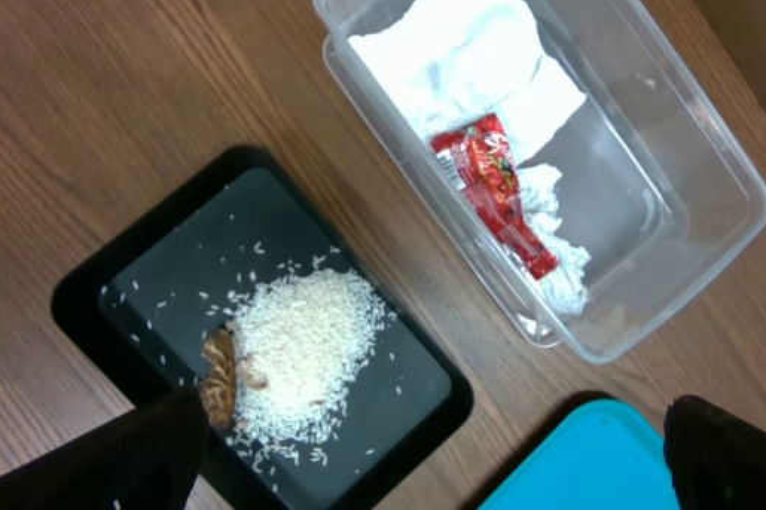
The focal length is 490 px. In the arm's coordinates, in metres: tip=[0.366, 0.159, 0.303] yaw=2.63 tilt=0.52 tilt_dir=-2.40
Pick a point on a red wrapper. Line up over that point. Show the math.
Red wrapper: at (472, 150)
Spot straight below the gripper: (370, 299)
Error right in the picture ≈ 0.075 m
Error up in the picture ≈ 0.118 m
Picture right, in the arm's axes = (cos(yaw), sin(yaw)) = (cos(2.63), sin(2.63)) = (-0.872, 0.490)
Picture up, in the arm's axes = (-sin(yaw), cos(yaw)) = (-0.490, -0.872)
Move = error right · picture right + error up · picture up = 0.075 · (-0.872, 0.490) + 0.118 · (-0.490, -0.872) = (-0.123, -0.066) m
Goal = tip + move = (0.366, 0.159) + (-0.123, -0.066) = (0.243, 0.093) m
Length of the move = √((-0.123)² + (-0.066)²) = 0.140 m
Lined up before the move (within 0.02 m)? 0.140 ≥ 0.02, so no
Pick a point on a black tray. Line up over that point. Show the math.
Black tray: at (185, 252)
Spot straight below the gripper: (370, 299)
Error right in the picture ≈ -0.145 m
Error up in the picture ≈ 0.037 m
Picture right, in the arm's axes = (cos(yaw), sin(yaw)) = (cos(2.63), sin(2.63)) = (-0.872, 0.490)
Picture up, in the arm's axes = (-sin(yaw), cos(yaw)) = (-0.490, -0.872)
Move = error right · picture right + error up · picture up = -0.145 · (-0.872, 0.490) + 0.037 · (-0.490, -0.872) = (0.108, -0.103) m
Goal = tip + move = (0.366, 0.159) + (0.108, -0.103) = (0.474, 0.056) m
Length of the move = √(0.108² + (-0.103)²) = 0.149 m
Lined up before the move (within 0.02 m)? 0.149 ≥ 0.02, so no
